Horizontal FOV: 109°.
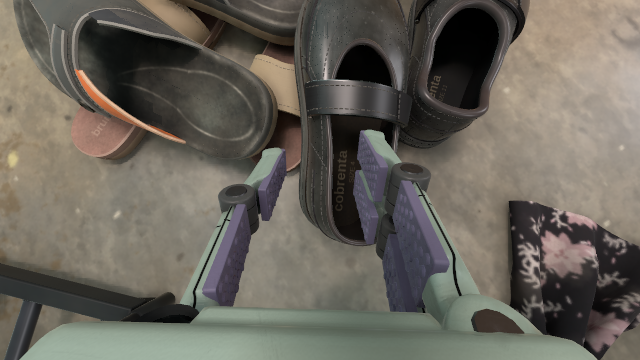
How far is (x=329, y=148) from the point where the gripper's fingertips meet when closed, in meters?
0.036

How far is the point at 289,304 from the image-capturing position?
0.227 metres

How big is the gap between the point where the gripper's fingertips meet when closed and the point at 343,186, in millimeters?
79

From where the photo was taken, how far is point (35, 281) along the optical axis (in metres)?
0.201

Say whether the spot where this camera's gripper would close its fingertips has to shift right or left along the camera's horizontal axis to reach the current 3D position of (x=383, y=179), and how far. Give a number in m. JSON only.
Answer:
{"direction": "right", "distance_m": 0.026}

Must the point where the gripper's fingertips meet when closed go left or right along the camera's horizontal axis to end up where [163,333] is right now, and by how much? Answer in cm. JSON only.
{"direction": "left", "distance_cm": 2.4}

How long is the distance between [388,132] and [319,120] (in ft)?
0.220

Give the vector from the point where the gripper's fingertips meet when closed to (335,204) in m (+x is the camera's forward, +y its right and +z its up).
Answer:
(0.075, 0.013, -0.024)

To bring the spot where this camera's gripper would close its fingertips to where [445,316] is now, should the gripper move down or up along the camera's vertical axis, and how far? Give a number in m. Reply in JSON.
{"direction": "down", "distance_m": 0.028}

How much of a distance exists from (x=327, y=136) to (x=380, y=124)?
74 mm

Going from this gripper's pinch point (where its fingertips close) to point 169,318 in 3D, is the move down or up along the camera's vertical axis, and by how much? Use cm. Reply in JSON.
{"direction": "down", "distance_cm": 3.1}

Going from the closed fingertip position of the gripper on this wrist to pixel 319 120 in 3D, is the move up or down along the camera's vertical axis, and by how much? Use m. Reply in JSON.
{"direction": "up", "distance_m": 0.041}

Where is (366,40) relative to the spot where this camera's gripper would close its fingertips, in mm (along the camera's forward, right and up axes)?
(34, 33, 98)

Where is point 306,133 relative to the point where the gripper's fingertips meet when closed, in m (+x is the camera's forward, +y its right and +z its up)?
(0.062, -0.012, 0.037)

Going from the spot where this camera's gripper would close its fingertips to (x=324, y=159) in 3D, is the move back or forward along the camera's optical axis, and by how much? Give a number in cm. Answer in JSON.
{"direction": "forward", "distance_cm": 3.3}

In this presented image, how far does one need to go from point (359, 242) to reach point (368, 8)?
0.168 meters

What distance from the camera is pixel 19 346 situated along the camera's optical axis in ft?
0.645

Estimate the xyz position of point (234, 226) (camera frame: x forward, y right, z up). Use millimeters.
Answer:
(79, -29, -16)

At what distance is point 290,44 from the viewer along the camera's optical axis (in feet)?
0.743

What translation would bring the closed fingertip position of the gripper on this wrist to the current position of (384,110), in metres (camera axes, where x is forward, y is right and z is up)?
(0.026, 0.043, 0.045)
